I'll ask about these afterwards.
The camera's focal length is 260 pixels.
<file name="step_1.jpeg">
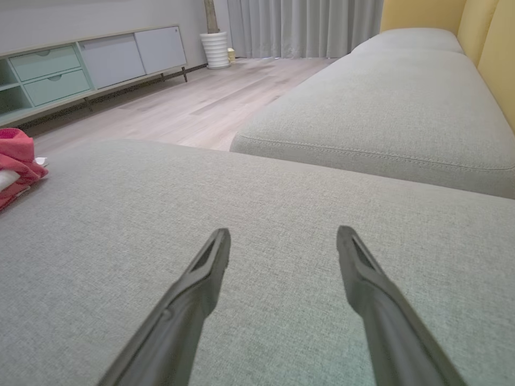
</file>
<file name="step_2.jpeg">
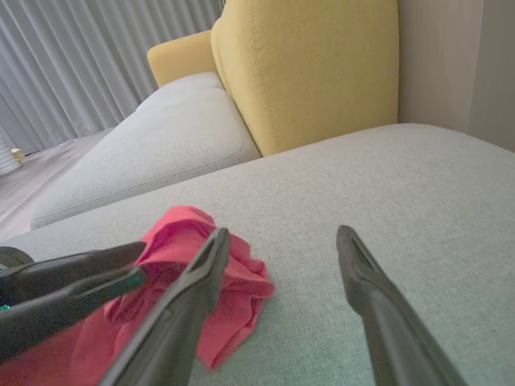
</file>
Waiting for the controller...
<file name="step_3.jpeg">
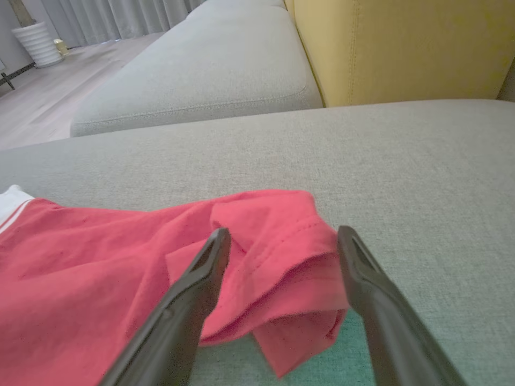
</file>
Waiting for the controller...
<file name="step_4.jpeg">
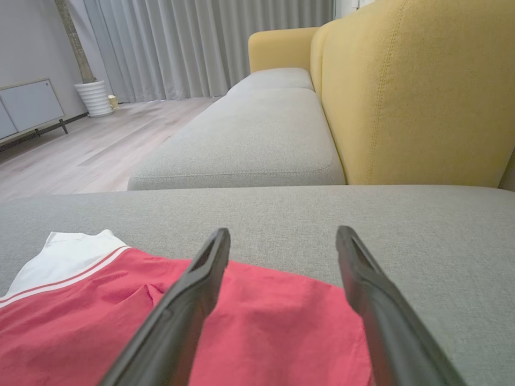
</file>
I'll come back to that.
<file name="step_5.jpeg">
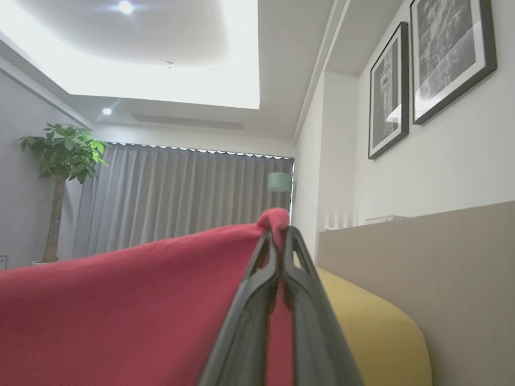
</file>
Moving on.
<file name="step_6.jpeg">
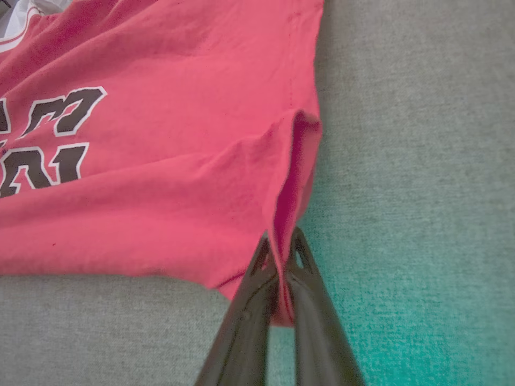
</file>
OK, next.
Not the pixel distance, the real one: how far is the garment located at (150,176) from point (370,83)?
4.6 inches.
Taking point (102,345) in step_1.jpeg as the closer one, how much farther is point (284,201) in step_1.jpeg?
4.1 inches.
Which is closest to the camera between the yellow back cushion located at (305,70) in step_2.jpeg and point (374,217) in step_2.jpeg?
Point (374,217) in step_2.jpeg.
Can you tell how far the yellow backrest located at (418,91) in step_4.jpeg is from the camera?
17.8 inches.
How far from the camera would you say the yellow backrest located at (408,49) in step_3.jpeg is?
16.2 inches.
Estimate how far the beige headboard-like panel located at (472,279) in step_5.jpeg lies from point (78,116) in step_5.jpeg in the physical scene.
180.5 inches.
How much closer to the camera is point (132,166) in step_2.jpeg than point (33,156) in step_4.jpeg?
59.2 inches.
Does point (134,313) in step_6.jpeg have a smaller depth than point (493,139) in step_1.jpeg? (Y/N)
Y.
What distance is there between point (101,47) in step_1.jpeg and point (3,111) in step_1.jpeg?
31.0 inches.
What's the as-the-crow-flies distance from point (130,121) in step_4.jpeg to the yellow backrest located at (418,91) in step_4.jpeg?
117.3 inches.
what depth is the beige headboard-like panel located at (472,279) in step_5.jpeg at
17.1 inches.
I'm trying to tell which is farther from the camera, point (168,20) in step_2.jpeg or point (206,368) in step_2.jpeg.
Point (168,20) in step_2.jpeg.
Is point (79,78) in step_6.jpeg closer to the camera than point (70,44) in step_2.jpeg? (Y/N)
Y.
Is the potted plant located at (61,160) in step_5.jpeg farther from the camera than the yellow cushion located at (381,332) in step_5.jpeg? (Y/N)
Y.
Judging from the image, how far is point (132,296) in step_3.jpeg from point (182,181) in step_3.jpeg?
5.4 inches.
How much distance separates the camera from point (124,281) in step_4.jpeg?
10.9 inches.
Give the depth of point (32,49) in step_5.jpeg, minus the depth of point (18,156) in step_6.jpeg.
105.7 inches.
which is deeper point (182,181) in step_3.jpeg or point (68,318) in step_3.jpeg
Point (182,181) in step_3.jpeg.
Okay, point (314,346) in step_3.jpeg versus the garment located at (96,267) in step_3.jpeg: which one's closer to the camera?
Point (314,346) in step_3.jpeg.
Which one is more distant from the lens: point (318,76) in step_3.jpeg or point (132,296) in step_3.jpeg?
Point (318,76) in step_3.jpeg.
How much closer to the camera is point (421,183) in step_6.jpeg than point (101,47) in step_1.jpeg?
77.7 inches.
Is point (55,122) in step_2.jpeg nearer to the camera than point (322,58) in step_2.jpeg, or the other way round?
Point (322,58) in step_2.jpeg.
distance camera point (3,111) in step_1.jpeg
70.2 inches.
